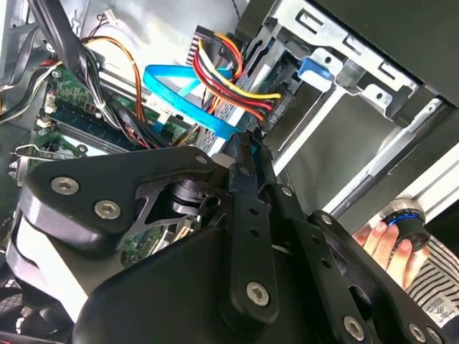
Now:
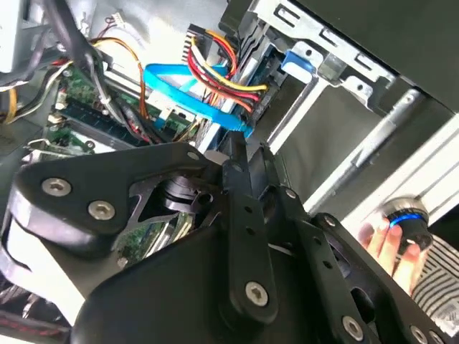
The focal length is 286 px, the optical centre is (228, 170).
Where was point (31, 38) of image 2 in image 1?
[17, 38]
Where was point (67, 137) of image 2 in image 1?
[57, 141]
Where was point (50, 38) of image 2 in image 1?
[37, 37]
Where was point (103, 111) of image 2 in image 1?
[96, 114]
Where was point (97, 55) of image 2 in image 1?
[90, 56]
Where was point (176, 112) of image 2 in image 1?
[174, 113]
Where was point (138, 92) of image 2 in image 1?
[134, 94]
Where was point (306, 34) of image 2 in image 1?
[328, 42]
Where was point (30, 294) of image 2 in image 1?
[23, 307]
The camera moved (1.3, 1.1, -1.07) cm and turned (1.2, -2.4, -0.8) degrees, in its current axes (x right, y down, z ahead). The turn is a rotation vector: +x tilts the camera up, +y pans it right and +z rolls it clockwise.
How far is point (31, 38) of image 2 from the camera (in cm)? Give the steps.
Same point in image 1: (17, 38)
Lens distortion: small
Without the rotation = (17, 38) rotated by (-1.2, 2.4, 0.8) degrees = (39, 46)
Parallax in x = 39 - 31 = 8 px, too small to triangulate
Depth by eye ≈ 21.4 cm
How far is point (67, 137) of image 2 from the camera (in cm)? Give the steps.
Same point in image 1: (57, 141)
Lens distortion: small
Without the rotation = (57, 141) rotated by (-1.2, 2.4, 0.8) degrees = (74, 145)
Parallax in y = 145 - 137 = 8 px, too small to triangulate
Depth by eye ≈ 33.6 cm
